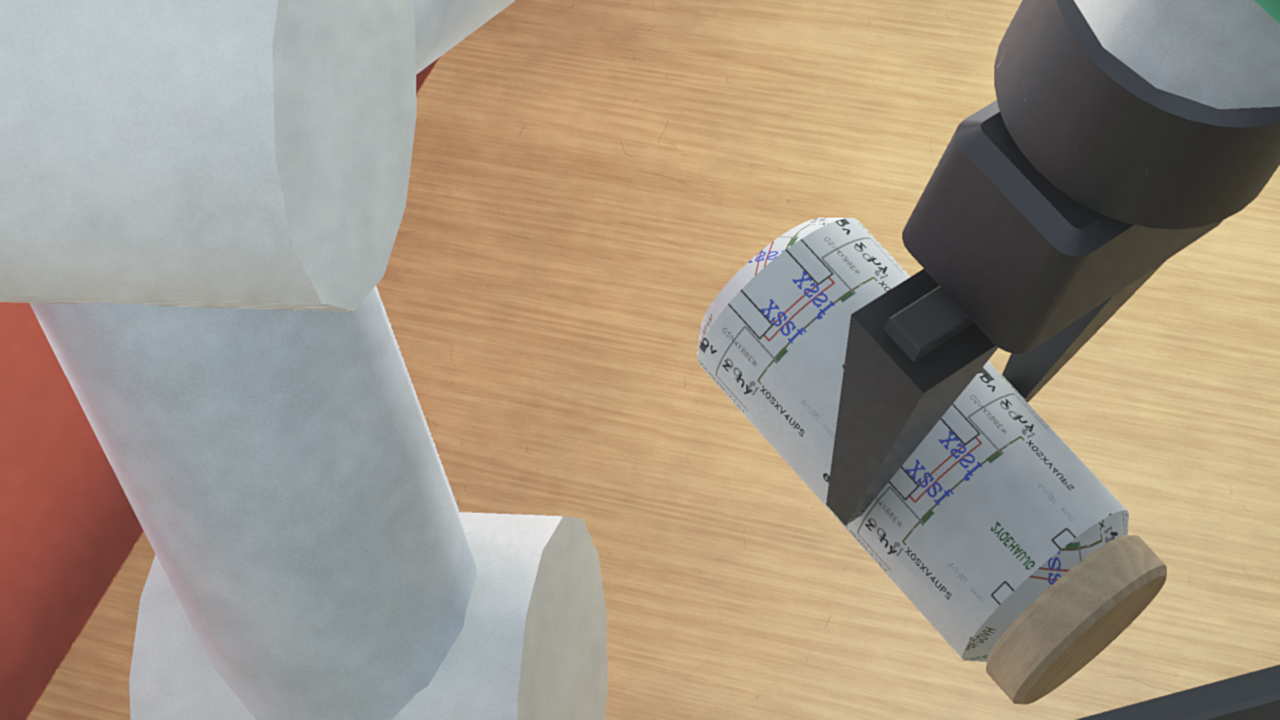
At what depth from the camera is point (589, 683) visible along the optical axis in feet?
3.35

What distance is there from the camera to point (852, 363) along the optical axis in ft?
2.75

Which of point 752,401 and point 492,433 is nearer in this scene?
point 752,401

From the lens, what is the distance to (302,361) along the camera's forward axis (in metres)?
0.83

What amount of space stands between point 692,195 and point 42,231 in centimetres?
64.3

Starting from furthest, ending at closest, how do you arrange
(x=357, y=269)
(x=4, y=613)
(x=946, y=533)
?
(x=4, y=613) → (x=946, y=533) → (x=357, y=269)

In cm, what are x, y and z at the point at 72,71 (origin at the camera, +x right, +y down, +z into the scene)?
(-12.5, -6.3, 73.9)

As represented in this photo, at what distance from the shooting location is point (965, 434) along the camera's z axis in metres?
0.90

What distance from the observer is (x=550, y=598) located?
0.97m

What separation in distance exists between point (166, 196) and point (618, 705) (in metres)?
0.49

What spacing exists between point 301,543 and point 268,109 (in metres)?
0.18

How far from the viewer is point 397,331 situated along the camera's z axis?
1.35m

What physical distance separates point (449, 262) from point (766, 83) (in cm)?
15.9

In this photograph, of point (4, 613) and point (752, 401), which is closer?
point (752, 401)

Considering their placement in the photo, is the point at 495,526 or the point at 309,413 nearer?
the point at 309,413

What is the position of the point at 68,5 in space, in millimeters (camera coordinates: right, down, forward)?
(-126, -78, 741)

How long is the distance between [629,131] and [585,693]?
441 mm

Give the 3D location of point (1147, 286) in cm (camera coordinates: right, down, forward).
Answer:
(19.7, -2.9, 130.5)

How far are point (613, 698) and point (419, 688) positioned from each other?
26.5cm

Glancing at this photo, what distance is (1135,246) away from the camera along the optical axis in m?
0.81

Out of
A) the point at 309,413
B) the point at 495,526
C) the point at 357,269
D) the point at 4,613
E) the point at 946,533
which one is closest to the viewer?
the point at 357,269

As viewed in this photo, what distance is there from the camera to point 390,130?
2.662 ft

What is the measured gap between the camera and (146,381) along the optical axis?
81.9 centimetres
